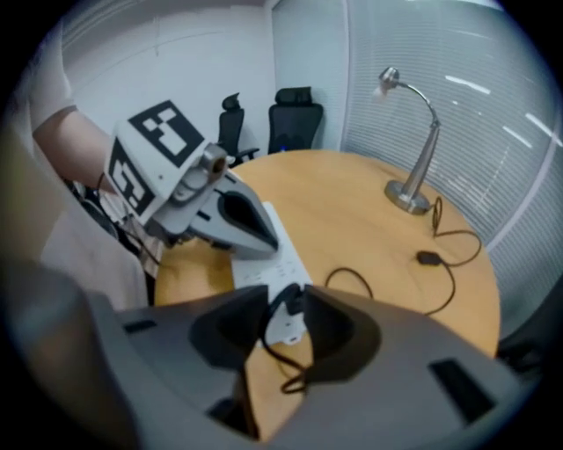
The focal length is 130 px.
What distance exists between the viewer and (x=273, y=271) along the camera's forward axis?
167 millimetres

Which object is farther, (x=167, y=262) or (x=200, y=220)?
(x=167, y=262)

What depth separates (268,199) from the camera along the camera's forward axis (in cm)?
32.2

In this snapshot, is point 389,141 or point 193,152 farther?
point 389,141

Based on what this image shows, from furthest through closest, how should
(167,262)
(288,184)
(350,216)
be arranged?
(288,184) → (350,216) → (167,262)

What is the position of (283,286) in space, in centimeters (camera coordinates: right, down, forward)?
(0.0, 8.0, 15.1)

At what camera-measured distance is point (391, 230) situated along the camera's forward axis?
9.62 inches

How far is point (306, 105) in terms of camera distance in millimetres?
861

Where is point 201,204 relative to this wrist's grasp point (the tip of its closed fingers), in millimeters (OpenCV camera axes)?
(-71, -69, 7)

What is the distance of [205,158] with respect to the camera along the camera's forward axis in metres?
0.10

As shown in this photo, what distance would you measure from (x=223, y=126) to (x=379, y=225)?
172.4 cm

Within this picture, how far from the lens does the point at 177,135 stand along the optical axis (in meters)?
0.08

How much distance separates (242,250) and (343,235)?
0.19 metres

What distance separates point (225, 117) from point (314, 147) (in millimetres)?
1048

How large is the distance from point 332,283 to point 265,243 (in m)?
0.11

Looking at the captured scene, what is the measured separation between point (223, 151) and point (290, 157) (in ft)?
1.64

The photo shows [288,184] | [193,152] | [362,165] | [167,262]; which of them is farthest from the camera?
[362,165]

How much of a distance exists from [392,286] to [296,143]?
1.17m

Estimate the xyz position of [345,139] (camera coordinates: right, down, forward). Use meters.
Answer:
(0.448, -0.602, 0.826)

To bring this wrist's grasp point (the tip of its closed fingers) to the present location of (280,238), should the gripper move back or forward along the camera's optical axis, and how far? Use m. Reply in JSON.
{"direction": "forward", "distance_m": 0.100}

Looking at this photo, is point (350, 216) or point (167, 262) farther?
point (350, 216)

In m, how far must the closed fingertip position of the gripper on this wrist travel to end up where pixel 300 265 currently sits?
0.07

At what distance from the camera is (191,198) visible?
10.4 cm

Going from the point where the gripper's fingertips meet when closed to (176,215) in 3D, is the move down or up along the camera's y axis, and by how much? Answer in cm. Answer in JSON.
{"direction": "up", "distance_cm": 5.8}

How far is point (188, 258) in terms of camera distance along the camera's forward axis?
20.6cm

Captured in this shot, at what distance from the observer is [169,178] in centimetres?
7.0

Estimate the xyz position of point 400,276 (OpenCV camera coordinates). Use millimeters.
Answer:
(197, 93, 171)
